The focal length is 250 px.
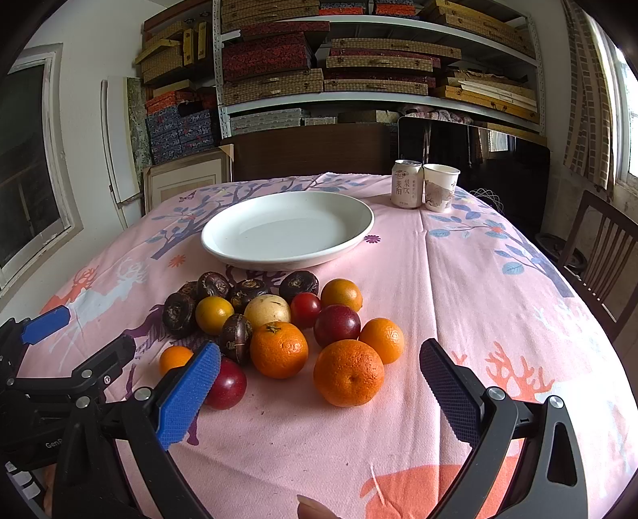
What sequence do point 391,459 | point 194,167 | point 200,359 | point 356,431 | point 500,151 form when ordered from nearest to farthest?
1. point 200,359
2. point 391,459
3. point 356,431
4. point 500,151
5. point 194,167

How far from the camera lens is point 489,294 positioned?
229mm

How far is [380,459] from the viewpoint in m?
0.11

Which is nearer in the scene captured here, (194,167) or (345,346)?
(345,346)

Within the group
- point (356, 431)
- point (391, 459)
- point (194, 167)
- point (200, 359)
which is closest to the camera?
point (200, 359)

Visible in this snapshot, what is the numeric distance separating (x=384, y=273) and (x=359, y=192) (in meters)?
0.31

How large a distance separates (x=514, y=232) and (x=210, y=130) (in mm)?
1511

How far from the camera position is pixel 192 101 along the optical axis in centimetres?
125.7

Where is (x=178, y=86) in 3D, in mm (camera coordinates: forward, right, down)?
(1128, -907, -1132)

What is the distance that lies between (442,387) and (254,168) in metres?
1.34

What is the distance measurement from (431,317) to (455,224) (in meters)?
0.23

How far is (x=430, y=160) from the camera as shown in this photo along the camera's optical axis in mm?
1049

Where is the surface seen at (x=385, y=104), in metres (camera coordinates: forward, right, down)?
(1.152, 0.366, -0.862)

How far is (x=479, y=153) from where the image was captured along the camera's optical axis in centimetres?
97.9

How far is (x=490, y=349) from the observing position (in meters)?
0.17

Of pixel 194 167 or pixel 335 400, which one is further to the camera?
pixel 194 167

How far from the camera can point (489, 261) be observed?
0.28 meters

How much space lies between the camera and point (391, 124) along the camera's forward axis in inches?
42.80

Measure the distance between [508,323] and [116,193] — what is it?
1.73 metres

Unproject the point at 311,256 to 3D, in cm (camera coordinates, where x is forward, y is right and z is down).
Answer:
(26.2, -0.8, -0.4)

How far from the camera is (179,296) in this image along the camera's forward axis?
221 mm

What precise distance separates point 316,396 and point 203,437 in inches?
3.59

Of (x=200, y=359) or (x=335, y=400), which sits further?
(x=335, y=400)
